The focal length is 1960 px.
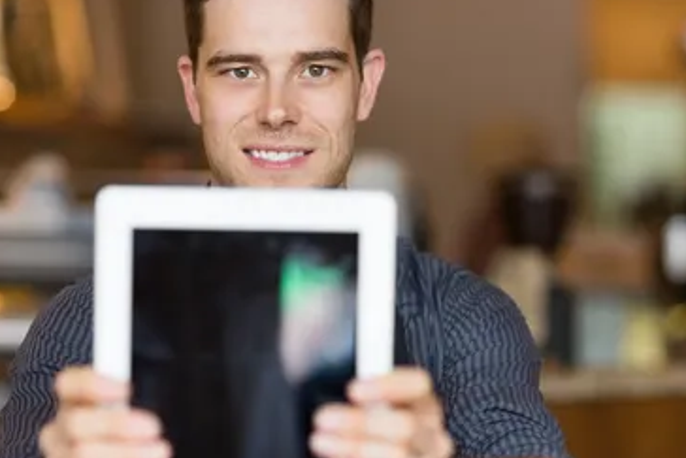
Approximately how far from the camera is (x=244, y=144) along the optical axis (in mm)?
1526

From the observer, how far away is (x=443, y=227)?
783 centimetres

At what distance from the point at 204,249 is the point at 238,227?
0.03 meters

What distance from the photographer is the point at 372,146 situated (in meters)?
7.79

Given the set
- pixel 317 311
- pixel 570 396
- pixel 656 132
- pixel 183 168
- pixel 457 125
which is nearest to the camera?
pixel 317 311

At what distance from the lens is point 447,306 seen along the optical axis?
5.32ft

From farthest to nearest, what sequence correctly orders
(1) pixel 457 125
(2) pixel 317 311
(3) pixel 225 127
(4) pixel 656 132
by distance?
(4) pixel 656 132
(1) pixel 457 125
(3) pixel 225 127
(2) pixel 317 311

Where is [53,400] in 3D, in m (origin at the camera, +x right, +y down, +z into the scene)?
(-0.23, 0.14, 1.56)

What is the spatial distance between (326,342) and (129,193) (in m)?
0.16

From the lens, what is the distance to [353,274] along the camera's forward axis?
4.09 feet

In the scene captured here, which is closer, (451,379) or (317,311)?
(317,311)

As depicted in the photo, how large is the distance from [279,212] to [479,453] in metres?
0.36

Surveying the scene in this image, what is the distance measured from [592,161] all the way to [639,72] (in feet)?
1.95

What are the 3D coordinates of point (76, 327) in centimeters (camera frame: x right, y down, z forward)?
(-22, 8, 160)

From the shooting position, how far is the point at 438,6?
783 centimetres

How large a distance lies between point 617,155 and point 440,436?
8974 millimetres

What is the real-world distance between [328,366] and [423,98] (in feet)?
21.7

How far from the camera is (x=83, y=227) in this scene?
3509 millimetres

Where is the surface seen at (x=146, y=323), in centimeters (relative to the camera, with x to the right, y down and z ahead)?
(-12, 6, 124)

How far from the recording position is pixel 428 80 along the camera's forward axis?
7.81m

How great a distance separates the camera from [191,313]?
1246mm

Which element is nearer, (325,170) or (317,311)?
(317,311)

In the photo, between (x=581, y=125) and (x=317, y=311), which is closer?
(x=317, y=311)
